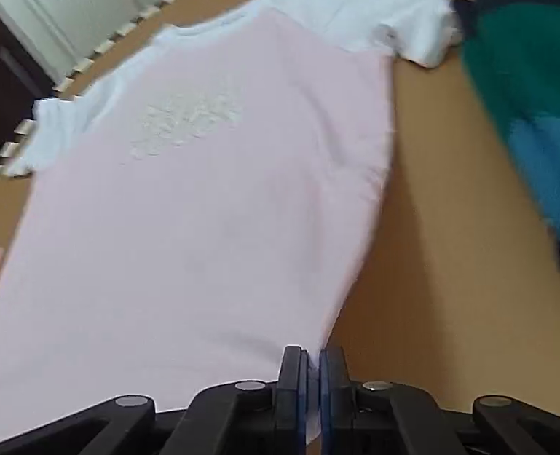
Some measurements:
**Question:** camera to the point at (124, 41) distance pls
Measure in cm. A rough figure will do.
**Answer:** Around 75 cm.

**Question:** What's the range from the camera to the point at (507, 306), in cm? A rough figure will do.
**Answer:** 27 cm, roughly.

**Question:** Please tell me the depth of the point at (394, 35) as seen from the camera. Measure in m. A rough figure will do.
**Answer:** Roughly 0.42 m from the viewpoint.

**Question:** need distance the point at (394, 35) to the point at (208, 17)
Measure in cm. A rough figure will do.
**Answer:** Best guess: 32 cm.

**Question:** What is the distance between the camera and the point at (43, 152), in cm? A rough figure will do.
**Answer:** The point at (43, 152) sits about 63 cm away.

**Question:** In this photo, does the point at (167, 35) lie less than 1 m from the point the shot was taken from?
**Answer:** yes

